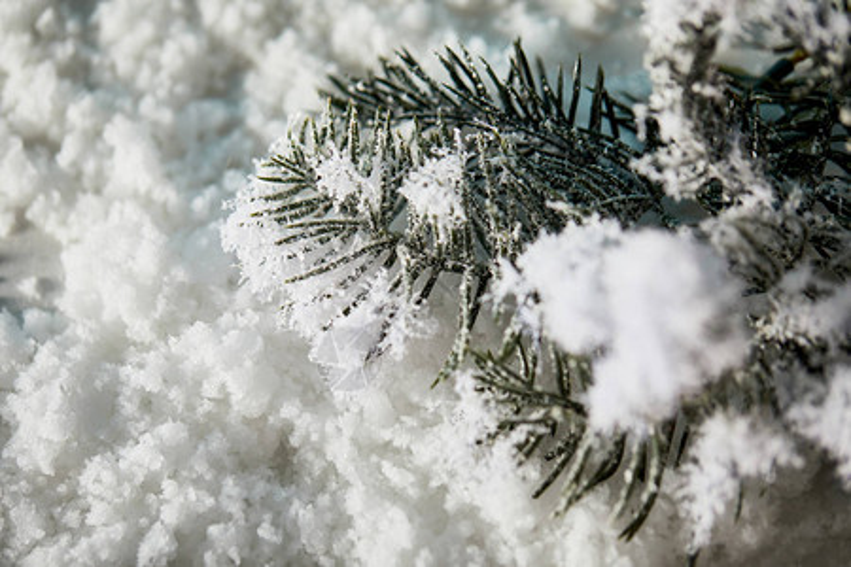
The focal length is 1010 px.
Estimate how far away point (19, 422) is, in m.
0.296
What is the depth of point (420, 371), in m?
0.294
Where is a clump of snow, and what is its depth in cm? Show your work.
Pixel: (632, 314)
Edge pixels: (522, 254), (730, 367)
Apparent size = √((730 − 522)² + (367 − 254)²) = 237 px
Physical size ≈ 4.9 cm
Depth = focal length × physical size / apparent size = 1010 × 4.9 / 237 = 20.9 cm
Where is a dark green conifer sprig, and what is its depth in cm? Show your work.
Pixel: (492, 188)
Edge pixels: (258, 218), (632, 127)
Apparent size = √((632 − 258)² + (218 − 127)²) = 385 px
Physical size ≈ 10.3 cm
Depth = focal length × physical size / apparent size = 1010 × 10.3 / 385 = 27.0 cm
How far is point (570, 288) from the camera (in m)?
0.210
